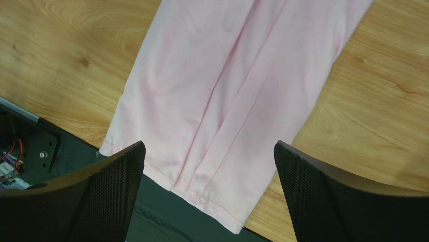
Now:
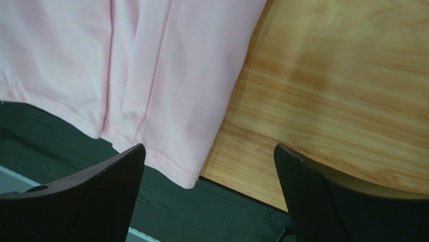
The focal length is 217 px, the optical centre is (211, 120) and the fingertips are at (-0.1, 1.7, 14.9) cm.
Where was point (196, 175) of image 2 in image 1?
[243, 224]
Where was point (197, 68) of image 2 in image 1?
[256, 153]
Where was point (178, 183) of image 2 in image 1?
[230, 230]
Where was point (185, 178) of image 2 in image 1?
[236, 225]
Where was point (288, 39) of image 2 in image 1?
[311, 143]
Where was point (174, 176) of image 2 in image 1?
[227, 224]
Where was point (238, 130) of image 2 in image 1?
[275, 194]
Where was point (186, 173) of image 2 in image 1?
[237, 222]
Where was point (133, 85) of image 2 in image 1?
[209, 157]
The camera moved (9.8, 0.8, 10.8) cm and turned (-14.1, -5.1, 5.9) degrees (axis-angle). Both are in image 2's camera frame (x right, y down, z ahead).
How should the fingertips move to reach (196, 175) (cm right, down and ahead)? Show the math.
Same point in image 1: (243, 224)
Lens distortion: small
Without the rotation = (243, 224) rotated by (14.1, 5.1, -5.9) degrees = (267, 161)
Disparity in x = 267 - 196 = 71 px
Pixels from centre = 267 - 211 = 56 px
Depth = (focal length · move right - pixels from centre · move ahead) / disparity = (217 · 9.8 - 56 · 10.8) / 71 = (2126.6 - 604.8) / 71 = 1521.8 / 71 = 21.4 cm
Right of the camera = (x - centre x) · depth / focal length = (196 - 211) · 21.4 / 217 = -1.5 cm
Down from the camera = (y - centre y) · depth / focal length = (175 - 120) · 21.4 / 217 = 5.4 cm
From the fingertips = (right, down, depth) - fingertips = (-1.5, 5.4, 21.4) - (-0.1, 1.7, 14.9) = (-1.4, 3.7, 6.5) cm
If I closed now, would that point be between the fingertips? no
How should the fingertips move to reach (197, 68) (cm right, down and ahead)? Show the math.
Same point in image 1: (256, 153)
Lens distortion: small
Without the rotation = (256, 153) rotated by (14.1, 5.1, -5.9) degrees = (277, 94)
Disparity in x = 277 - 197 = 80 px
Pixels from centre = 277 - 211 = 66 px
Depth = (focal length · move right - pixels from centre · move ahead) / disparity = (217 · 9.8 - 66 · 10.8) / 80 = (2126.6 - 712.8) / 80 = 1413.8 / 80 = 17.7 cm
Right of the camera = (x - centre x) · depth / focal length = (197 - 211) · 17.7 / 217 = -1.1 cm
Down from the camera = (y - centre y) · depth / focal length = (68 - 120) · 17.7 / 217 = -4.2 cm
From the fingertips = (right, down, depth) - fingertips = (-1.1, -4.2, 17.7) - (-0.1, 1.7, 14.9) = (-1.0, -5.9, 2.8) cm
If I closed now, would that point be between the fingertips? no
